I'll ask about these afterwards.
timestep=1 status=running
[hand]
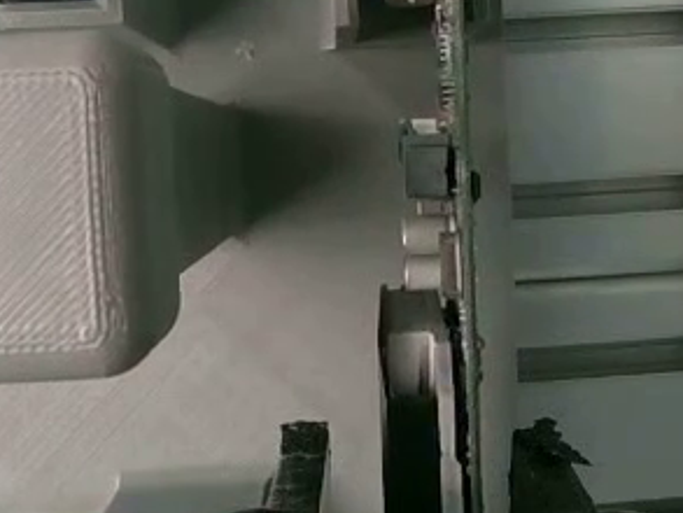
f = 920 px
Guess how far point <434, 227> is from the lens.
~0.14 meters.
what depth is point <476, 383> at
~0.14 meters.
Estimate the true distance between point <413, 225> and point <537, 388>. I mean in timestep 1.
~0.09 meters.
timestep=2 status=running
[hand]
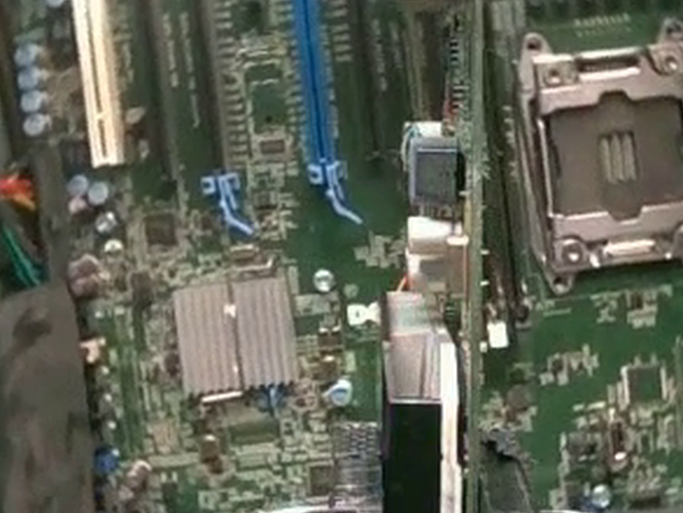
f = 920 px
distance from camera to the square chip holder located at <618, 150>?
~0.36 meters.
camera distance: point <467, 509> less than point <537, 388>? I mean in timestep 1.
Yes.
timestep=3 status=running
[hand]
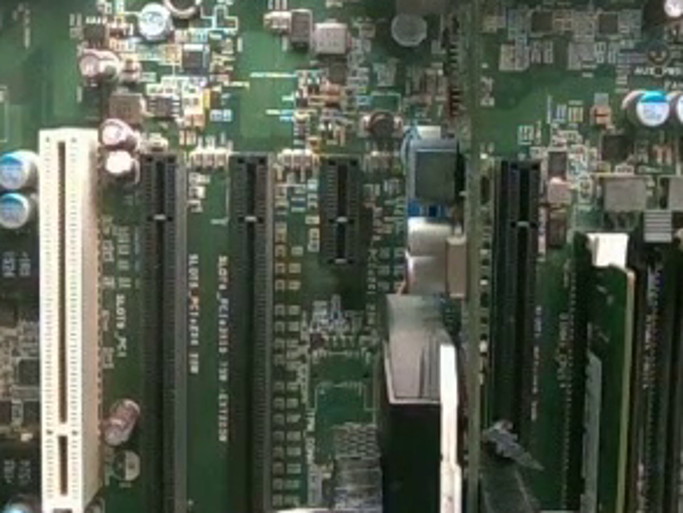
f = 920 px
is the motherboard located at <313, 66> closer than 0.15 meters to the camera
No.
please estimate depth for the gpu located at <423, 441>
~0.13 meters.
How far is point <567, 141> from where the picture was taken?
~0.21 meters.
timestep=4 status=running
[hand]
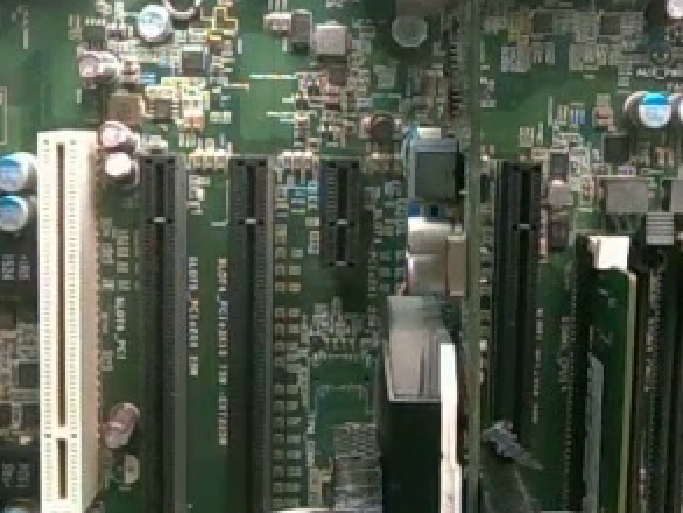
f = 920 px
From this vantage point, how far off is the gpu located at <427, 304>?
~0.16 meters.
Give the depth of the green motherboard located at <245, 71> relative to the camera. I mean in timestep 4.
~0.21 meters.
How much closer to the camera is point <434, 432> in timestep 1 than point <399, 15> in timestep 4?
0.06 meters.
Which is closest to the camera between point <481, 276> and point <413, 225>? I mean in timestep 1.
Point <413, 225>.
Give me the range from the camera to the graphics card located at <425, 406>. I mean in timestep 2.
~0.13 meters.
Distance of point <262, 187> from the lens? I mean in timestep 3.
~0.21 meters.
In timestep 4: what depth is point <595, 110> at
~0.21 meters.
